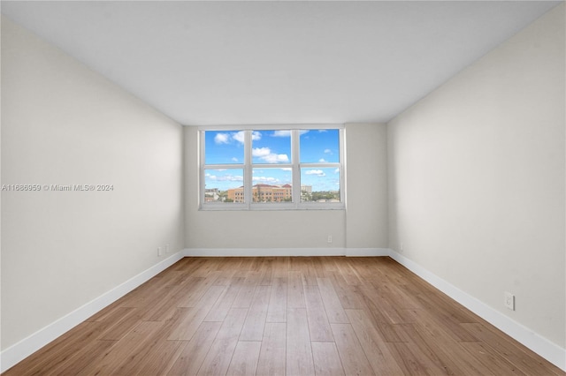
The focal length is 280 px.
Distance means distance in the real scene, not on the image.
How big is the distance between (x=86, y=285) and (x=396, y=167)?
4508 mm

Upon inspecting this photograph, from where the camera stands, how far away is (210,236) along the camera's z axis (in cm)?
514

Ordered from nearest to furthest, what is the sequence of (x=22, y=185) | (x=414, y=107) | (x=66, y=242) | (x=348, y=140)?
(x=22, y=185), (x=66, y=242), (x=414, y=107), (x=348, y=140)

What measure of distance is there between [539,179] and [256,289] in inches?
115

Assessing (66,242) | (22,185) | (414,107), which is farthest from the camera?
(414,107)

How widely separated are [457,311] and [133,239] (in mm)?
3739

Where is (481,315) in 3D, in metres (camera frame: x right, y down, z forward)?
(1.88, 1.21, 2.62)

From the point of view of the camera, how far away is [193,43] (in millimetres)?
2334

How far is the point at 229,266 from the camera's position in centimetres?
446

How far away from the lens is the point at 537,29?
2.07 metres

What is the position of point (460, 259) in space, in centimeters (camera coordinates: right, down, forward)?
(191, 77, 299)

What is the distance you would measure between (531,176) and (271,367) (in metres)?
2.38

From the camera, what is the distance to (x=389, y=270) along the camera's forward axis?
4.17 m

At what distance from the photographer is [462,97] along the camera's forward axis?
115 inches

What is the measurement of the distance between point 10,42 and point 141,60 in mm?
899

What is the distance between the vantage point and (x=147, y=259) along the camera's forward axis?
150 inches

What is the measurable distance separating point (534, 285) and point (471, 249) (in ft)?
2.35

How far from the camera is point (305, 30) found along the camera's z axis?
84.9 inches

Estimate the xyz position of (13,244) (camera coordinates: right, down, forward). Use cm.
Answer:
(-194, 40, 199)

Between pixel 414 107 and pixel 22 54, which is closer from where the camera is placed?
pixel 22 54

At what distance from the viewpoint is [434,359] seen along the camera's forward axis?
1969 mm

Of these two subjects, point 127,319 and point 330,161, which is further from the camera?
point 330,161

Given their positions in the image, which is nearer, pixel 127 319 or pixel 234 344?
pixel 234 344
